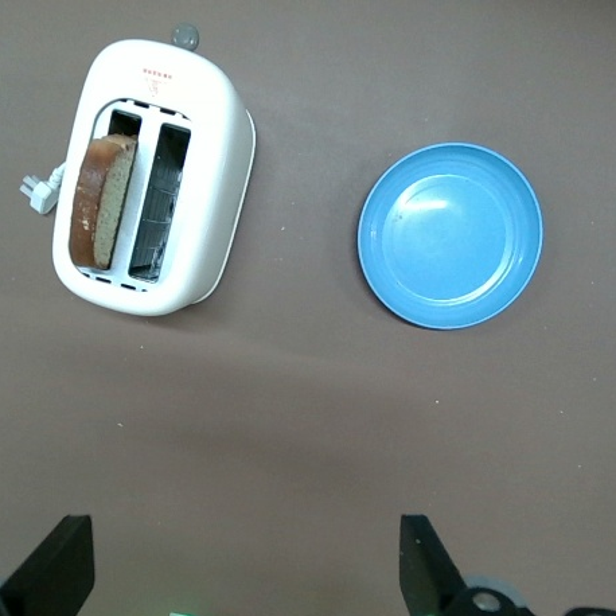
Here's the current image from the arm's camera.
Prompt: On which side should I place a label so it stays clear of the toaster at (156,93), right or left?
Response: Right

Prompt: To shove the toaster toward the middle of the image, which side of it do you press on, right or left?
Response: Left

